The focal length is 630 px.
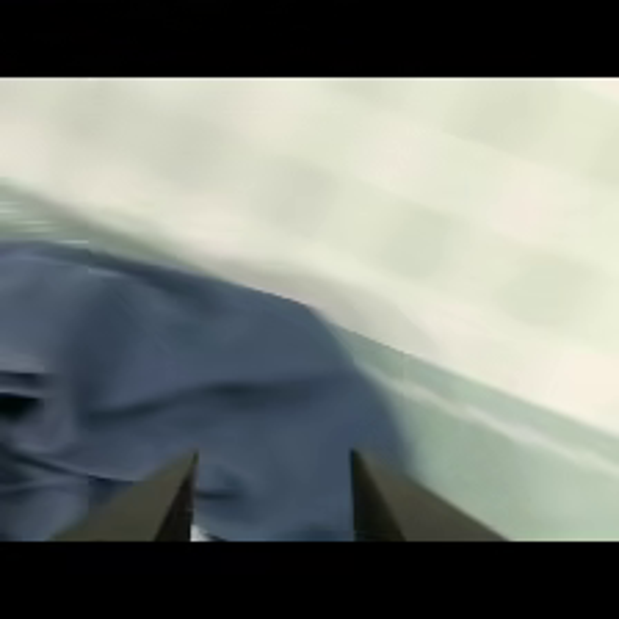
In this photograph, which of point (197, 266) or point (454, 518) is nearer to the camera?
point (454, 518)

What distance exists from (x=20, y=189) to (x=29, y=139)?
33 mm

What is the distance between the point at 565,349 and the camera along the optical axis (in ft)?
1.128

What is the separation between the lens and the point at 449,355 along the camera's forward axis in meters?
0.362

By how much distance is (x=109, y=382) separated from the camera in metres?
0.391

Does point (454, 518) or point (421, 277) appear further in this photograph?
point (421, 277)

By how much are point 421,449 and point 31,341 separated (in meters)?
0.245

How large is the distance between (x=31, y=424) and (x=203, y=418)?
4.25 inches

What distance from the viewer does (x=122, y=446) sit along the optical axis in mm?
395

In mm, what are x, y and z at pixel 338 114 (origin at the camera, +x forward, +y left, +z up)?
(360, -40, 130)

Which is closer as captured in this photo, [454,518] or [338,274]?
[454,518]

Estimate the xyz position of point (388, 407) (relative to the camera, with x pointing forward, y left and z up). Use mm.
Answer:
(377, -71, -38)

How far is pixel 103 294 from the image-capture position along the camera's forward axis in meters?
0.391

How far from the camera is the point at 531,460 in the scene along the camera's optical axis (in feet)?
1.174

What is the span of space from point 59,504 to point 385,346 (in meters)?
0.224

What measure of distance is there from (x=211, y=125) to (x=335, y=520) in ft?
0.825

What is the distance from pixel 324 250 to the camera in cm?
37.4

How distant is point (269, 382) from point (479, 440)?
0.126 m

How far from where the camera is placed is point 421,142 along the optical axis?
13.73 inches

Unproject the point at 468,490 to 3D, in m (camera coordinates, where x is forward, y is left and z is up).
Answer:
(0.371, -0.117, -0.086)

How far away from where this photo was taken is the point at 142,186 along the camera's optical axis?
1.322ft
